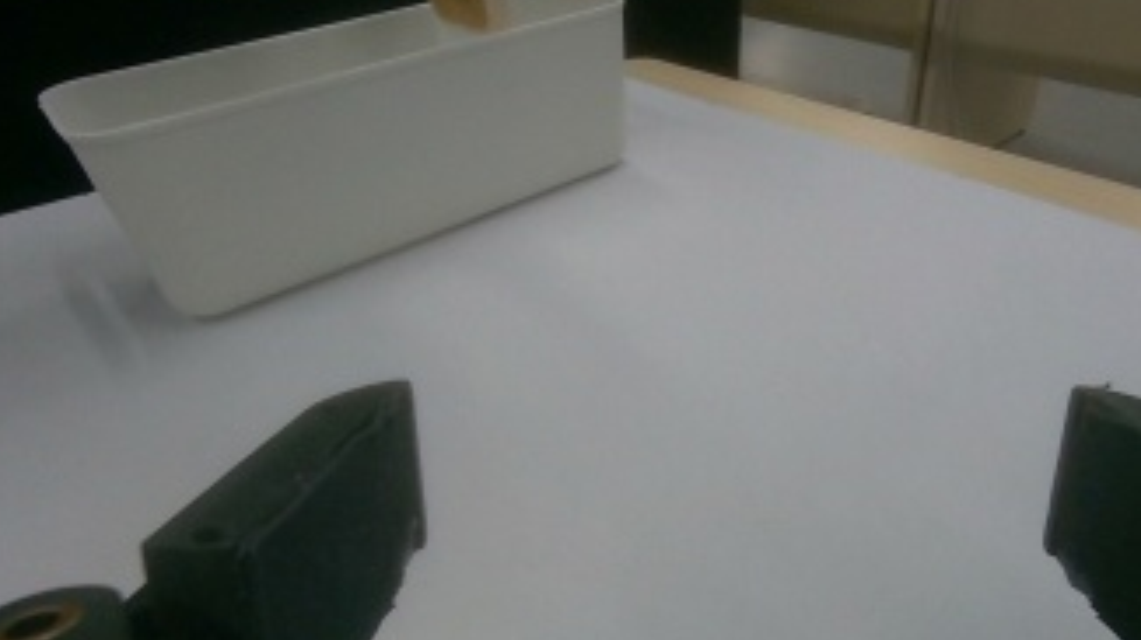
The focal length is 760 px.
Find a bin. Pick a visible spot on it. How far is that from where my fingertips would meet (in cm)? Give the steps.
Where the fingertips would meet: pixel (724, 410), depth: about 11.2 cm
Bin: pixel (358, 120), depth: about 35.4 cm
Ahead = object depth - fingertip depth = 35.4 - 11.2 = 24.2 cm
Right of the fingertips: about -15.1 cm
Down from the fingertips: about -12.1 cm
Straight-line distance = sqrt(ahead^2 + right^2 + down^2) = sqrt(24.2^2 + (-15.1)^2 + (-12.1)^2) = 31.0 cm
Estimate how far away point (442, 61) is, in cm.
36.5
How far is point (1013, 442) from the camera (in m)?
0.267
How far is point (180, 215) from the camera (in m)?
0.328
